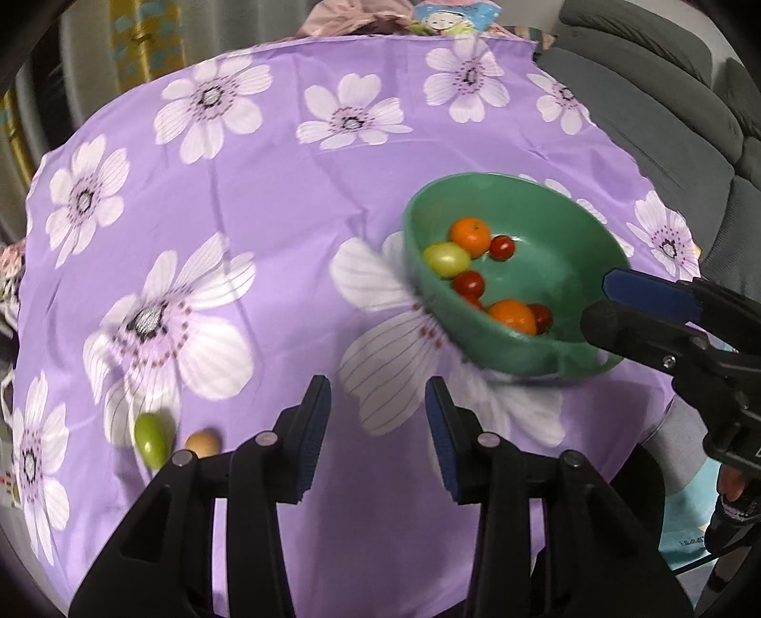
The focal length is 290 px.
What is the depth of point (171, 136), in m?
0.352
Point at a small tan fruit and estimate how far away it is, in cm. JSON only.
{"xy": [203, 442], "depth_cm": 15.8}
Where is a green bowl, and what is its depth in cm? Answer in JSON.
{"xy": [561, 281], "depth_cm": 25.1}
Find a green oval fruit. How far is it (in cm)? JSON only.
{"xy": [151, 440], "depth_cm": 14.7}
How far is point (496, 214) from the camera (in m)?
0.275
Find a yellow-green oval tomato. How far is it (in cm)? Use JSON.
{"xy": [446, 259], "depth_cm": 24.5}
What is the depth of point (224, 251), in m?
0.277
